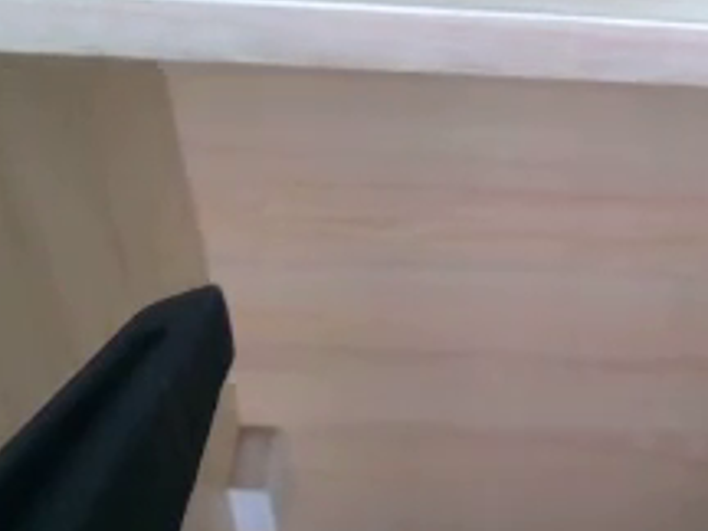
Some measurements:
The real-world distance between the spot at pixel (368, 421) and the spot at pixel (345, 509) is approximately 150 mm.
The distance from the camera to the spot at pixel (345, 509) exceeds that to the spot at pixel (332, 234) by 248 mm.
Weighing the spot at pixel (276, 349) against the spot at pixel (136, 126) for camera distance, the nearer is the spot at pixel (136, 126).
The distance from the camera to the spot at pixel (129, 231) is 786 mm.
The spot at pixel (368, 421) has a depth from the camera of 1085 mm.
The z-distance from the camera to the spot at pixel (309, 296) is 982 mm.
